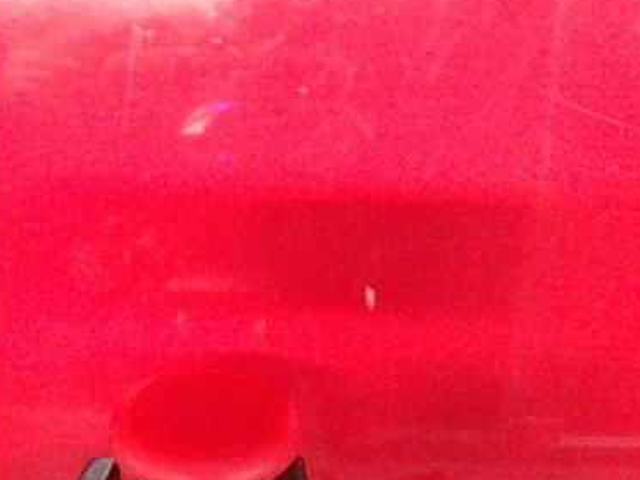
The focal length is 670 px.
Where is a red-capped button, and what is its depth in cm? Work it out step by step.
Pixel: (207, 435)
Edge pixels: (114, 448), (297, 425)
Apparent span = √((297 - 114)² + (448 - 425)²) = 184 px
True span ≈ 3.6 cm
Depth = focal length × true span / apparent span = 670 × 3.6 / 184 = 13.1 cm
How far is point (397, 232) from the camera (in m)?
0.167
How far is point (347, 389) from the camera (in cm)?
18.0
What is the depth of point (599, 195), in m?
0.164
